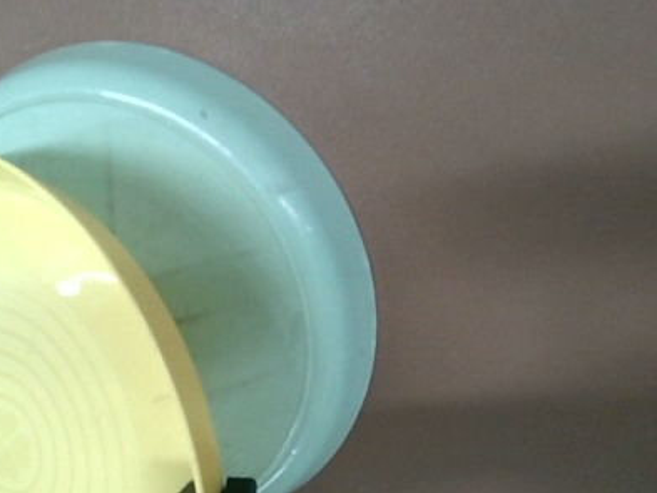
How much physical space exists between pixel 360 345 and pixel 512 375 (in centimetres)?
4.6

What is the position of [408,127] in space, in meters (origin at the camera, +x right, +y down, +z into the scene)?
(0.022, -0.034, 0.191)

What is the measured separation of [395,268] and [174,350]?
79 millimetres

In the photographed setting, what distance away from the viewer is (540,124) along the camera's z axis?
18.3cm

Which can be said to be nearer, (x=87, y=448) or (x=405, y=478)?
(x=87, y=448)

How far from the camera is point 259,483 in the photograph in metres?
0.217

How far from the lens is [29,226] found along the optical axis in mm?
176

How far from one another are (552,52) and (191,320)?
13.1cm

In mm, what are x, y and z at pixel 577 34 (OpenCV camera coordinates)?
(63, -54, 176)

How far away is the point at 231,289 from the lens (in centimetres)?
20.4

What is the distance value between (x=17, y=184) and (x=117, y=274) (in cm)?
5.1

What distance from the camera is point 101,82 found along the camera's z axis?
0.648 ft

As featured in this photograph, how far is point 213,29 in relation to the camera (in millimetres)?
197

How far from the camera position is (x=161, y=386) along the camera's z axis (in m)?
0.168

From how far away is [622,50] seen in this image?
175 mm

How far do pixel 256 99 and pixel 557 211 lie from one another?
0.092 meters

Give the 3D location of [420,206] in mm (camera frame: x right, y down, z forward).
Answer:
(26, -12, 195)

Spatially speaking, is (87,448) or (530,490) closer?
(87,448)

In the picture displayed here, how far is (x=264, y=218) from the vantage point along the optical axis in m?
0.195

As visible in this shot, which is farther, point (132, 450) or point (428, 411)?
point (428, 411)

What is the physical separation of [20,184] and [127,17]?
67 millimetres
